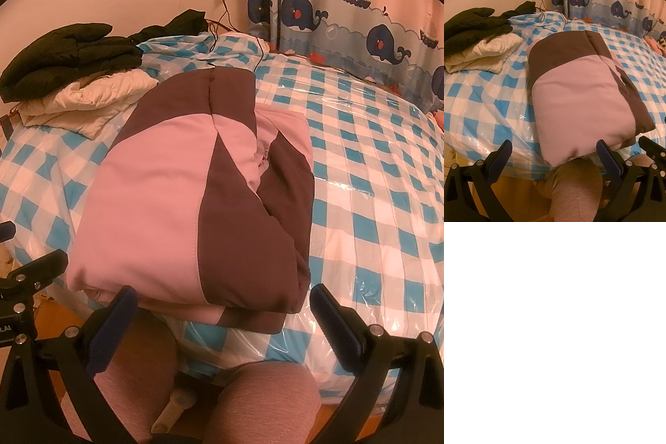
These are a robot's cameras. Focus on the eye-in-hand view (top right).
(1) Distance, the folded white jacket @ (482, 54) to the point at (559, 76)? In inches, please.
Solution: 10.9in.
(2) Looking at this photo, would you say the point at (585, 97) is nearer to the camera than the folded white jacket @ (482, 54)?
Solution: Yes.
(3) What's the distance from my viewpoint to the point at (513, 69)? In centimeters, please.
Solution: 38.9cm.
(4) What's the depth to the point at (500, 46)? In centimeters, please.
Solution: 28.9cm.
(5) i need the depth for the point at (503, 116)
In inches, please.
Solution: 11.0in.
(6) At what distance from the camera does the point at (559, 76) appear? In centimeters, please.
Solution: 20.4cm.
